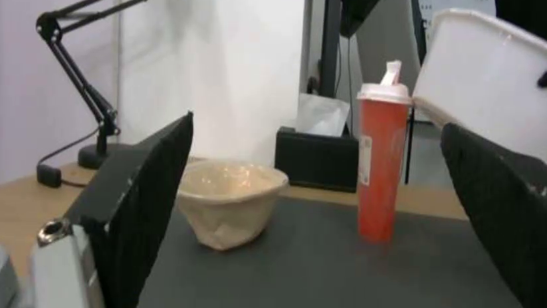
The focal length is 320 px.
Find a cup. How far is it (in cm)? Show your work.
Position in the image: (385, 102)
Edges: (359, 152), (403, 152)
Size in the image = 403 − 359 = 44 px
Physical size ≈ 6.7 cm
Distance = focal length × physical size / size in the image = 320 × 6.7 / 44 = 48.7 cm
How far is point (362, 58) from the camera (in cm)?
213.5
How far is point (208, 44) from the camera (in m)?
0.927
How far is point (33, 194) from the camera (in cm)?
56.4
